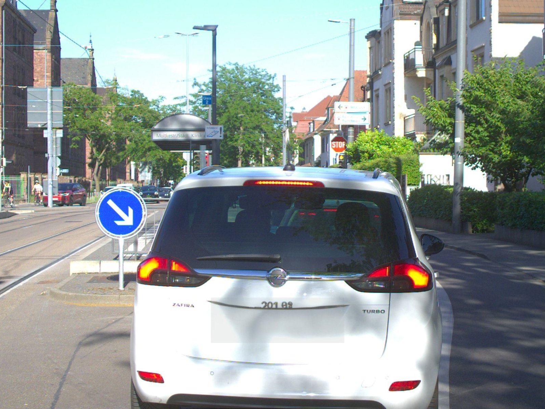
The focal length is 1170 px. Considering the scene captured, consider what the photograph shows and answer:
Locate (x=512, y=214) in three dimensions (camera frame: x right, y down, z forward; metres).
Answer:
(6.22, 0.25, 30.24)

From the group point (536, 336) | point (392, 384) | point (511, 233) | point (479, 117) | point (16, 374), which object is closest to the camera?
point (392, 384)

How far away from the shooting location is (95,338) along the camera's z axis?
11.4m

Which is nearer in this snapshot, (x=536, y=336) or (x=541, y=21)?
(x=536, y=336)

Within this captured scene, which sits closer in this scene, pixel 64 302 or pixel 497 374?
pixel 497 374

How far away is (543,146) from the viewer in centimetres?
3023

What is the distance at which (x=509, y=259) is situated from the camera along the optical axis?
81.0 ft

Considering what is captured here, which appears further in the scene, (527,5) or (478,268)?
(527,5)

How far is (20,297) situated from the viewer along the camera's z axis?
15.5 m

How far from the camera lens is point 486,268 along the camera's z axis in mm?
21966

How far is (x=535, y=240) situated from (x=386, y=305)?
22989 mm

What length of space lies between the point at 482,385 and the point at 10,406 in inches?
146

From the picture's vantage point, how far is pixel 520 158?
34.1 meters

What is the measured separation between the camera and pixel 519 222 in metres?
29.6

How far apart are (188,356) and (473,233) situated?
94.1 ft

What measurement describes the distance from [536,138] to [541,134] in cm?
49

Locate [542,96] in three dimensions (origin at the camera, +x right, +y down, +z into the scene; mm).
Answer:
(7126, -2831, 30879)

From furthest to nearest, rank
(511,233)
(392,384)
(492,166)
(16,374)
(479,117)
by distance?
(492,166) > (479,117) > (511,233) > (16,374) > (392,384)

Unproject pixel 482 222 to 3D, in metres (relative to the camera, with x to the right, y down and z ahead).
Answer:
(6.14, 0.51, 34.19)

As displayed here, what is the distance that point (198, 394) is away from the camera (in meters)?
6.24

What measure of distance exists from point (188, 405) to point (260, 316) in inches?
24.2

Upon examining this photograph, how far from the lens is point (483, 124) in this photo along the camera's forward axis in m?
34.9

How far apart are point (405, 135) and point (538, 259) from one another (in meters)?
35.8
